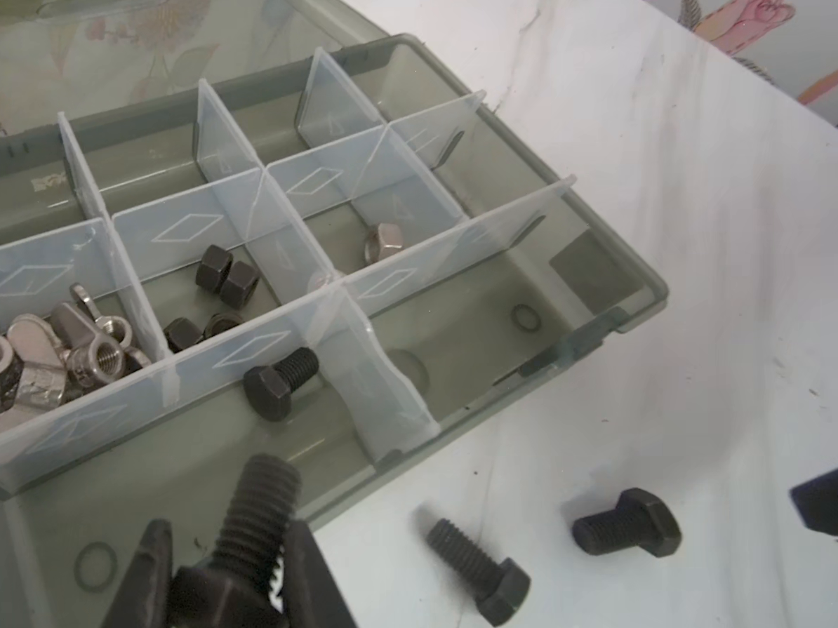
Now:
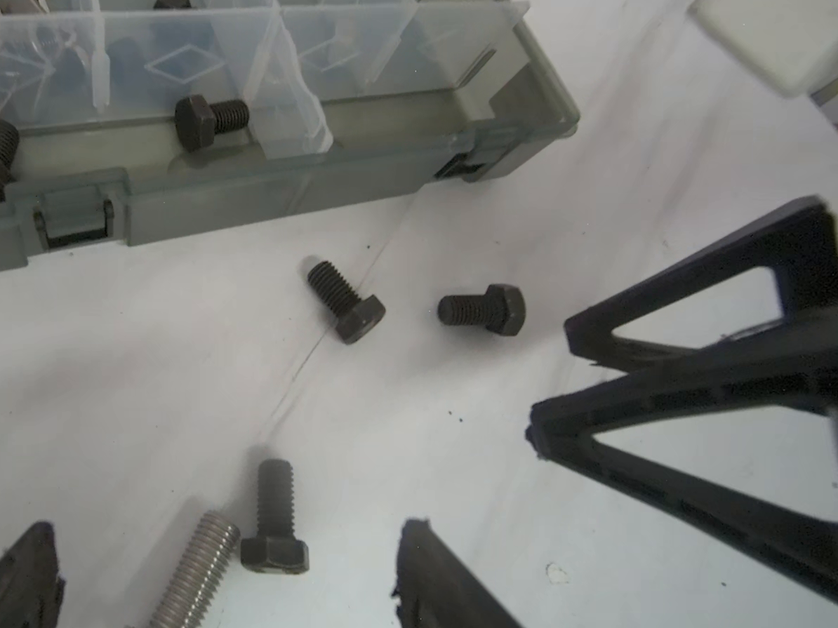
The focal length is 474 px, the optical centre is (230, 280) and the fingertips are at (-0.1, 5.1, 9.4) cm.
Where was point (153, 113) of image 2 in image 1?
[220, 385]
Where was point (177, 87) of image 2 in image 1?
[243, 363]
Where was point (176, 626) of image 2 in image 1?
out of view
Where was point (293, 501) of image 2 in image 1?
out of view
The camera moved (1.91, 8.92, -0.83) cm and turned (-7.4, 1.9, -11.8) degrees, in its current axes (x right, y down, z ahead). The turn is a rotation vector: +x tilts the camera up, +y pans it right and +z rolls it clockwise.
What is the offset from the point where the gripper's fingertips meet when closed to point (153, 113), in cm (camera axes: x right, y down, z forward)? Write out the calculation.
Same point in image 1: (220, 385)
Lens distortion: small, but non-square pixels can throw off triangulation
Estimated depth: about 22.7 cm
Right of the camera: about -3.7 cm
Down from the camera: about -7.5 cm
From the fingertips = (right, down, depth) - fingertips = (-3.7, -7.5, 22.7) - (-0.1, 5.1, 9.4) = (-3.6, -12.6, 13.3) cm
Would closing now pinch that exact spot? no
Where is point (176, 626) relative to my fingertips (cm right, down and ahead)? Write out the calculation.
Same point in image 1: out of view, so can't triangulate
Estimated depth: about 14.5 cm
Right of the camera: about -1.6 cm
Down from the camera: about 9.9 cm
From the fingertips = (right, down, depth) - fingertips = (-1.6, 9.9, 14.5) - (-0.1, 5.1, 9.4) = (-1.5, 4.8, 5.1) cm
Would closing now pinch that exact spot? no
